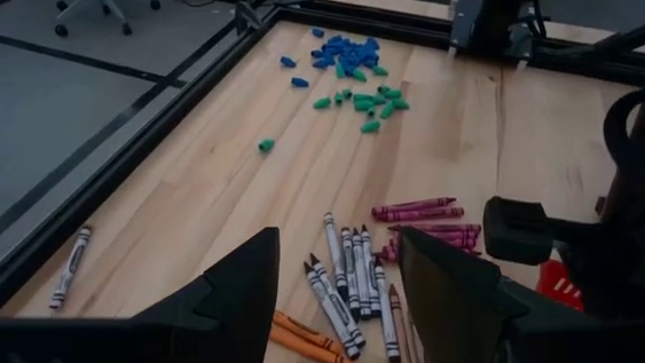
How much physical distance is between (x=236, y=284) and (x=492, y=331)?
45 mm

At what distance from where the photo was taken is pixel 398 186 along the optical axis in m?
0.411

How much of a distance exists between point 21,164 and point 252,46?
1514 mm

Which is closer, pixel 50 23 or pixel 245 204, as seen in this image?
pixel 245 204

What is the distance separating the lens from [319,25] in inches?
25.98

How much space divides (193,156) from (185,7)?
2.693 meters

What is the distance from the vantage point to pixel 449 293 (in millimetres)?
77

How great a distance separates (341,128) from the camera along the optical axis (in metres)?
0.473

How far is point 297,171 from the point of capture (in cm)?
42.0

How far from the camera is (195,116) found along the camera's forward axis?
1.575 feet

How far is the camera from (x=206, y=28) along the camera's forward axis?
2.455 meters

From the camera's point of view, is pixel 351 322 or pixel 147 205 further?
pixel 147 205

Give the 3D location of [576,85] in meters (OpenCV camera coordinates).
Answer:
(0.383, -0.145, 0.565)

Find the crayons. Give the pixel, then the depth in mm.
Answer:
[343,282], 323 mm

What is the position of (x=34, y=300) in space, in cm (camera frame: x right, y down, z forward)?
(-24.2, 10.0, 30.2)

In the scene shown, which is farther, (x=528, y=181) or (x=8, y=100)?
(x=8, y=100)

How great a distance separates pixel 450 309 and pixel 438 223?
0.315 meters

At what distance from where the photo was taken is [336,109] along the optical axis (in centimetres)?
50.1
